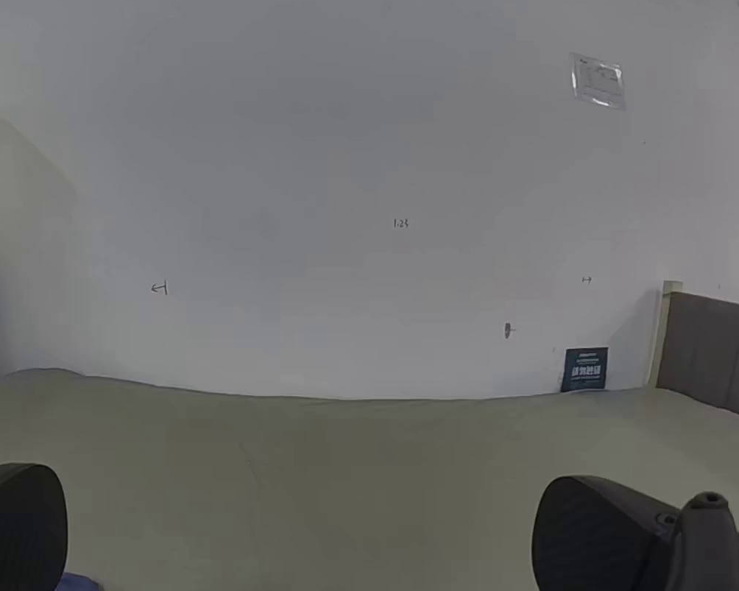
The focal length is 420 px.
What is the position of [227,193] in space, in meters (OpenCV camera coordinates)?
(-0.362, -0.266, 1.012)

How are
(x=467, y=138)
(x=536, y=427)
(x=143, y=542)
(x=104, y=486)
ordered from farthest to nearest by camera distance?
(x=467, y=138) > (x=536, y=427) > (x=104, y=486) > (x=143, y=542)

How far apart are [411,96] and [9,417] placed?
127.3cm

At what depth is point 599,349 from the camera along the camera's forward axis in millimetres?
1242

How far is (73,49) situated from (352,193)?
3.124ft

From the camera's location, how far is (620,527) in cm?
6.1

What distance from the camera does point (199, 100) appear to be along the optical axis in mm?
960

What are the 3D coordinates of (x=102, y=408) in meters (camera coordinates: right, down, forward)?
(-0.608, 0.273, 0.811)

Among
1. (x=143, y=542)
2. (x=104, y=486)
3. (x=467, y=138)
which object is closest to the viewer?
(x=143, y=542)

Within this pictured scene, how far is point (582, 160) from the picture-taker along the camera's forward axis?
115.2 centimetres

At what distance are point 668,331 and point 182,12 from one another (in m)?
1.77

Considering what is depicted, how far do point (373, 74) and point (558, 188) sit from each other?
62.5cm

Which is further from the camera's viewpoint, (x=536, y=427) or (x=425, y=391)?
(x=425, y=391)

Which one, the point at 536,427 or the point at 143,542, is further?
the point at 536,427

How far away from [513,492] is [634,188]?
3.500 ft

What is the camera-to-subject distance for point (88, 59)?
882 millimetres

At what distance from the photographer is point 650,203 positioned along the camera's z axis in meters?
1.21

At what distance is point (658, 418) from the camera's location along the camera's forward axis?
3.072 feet

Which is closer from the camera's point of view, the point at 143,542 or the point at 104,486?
the point at 143,542

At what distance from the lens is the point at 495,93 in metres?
1.08

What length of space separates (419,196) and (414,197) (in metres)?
0.02

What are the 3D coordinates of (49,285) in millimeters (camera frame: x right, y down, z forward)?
(-919, -22, 966)

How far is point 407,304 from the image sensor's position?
112.2cm
